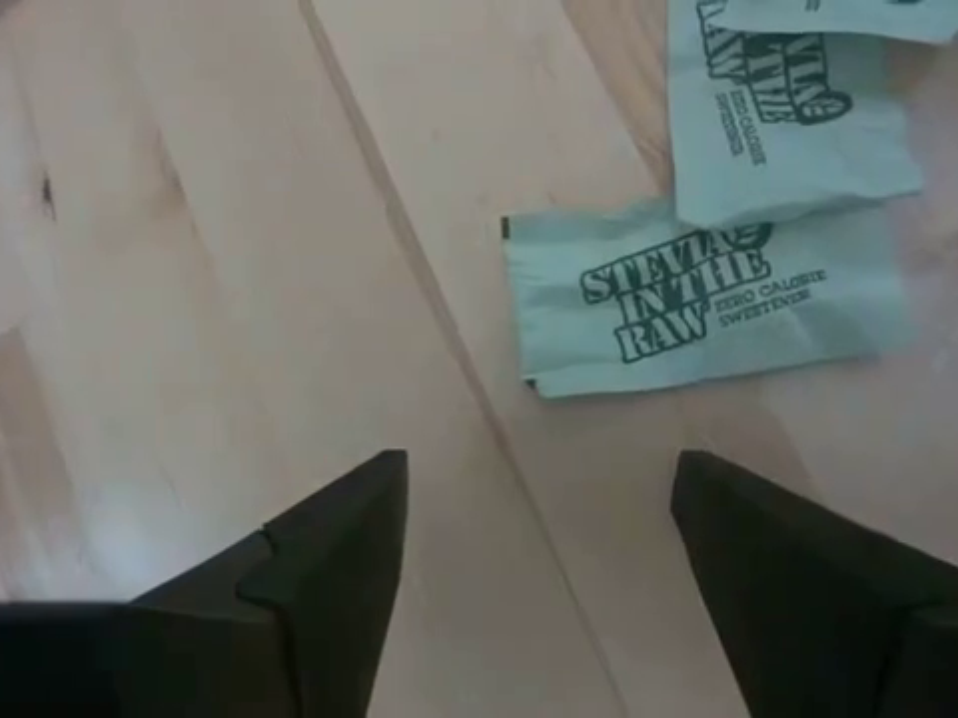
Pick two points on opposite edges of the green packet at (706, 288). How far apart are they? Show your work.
Physical size: about 5.9 cm
Endpoints: (516, 310), (894, 267)
Size in the image = sqrt((894 - 516)^2 + (310 - 267)^2) = 380 px
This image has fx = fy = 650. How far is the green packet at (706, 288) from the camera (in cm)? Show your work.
Depth = focal length * physical size / size in the image = 650 * 5.9 / 380 = 10.1 cm
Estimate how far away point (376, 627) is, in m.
0.087
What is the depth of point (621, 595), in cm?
10.5
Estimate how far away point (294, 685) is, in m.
0.060
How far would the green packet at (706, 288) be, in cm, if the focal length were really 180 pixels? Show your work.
Depth = focal length * physical size / size in the image = 180 * 5.9 / 380 = 2.8 cm
